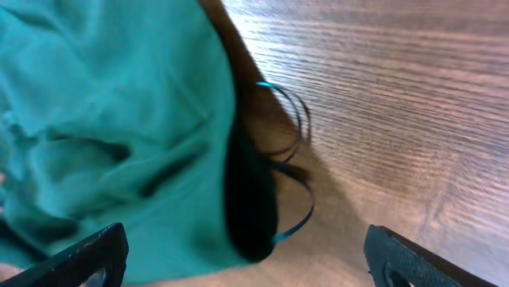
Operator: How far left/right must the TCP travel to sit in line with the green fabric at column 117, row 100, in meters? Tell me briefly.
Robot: Maybe 0.102 m left.
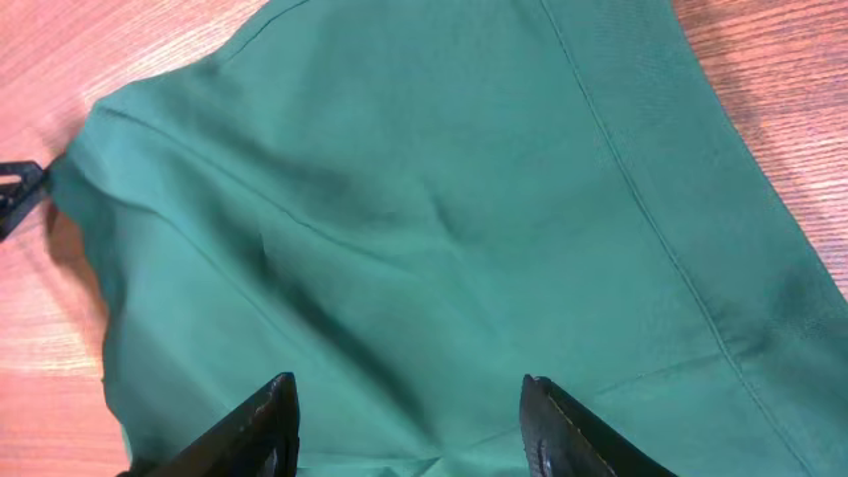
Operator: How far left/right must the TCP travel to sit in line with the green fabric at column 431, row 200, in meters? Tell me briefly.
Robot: Maybe 0.005 m right.
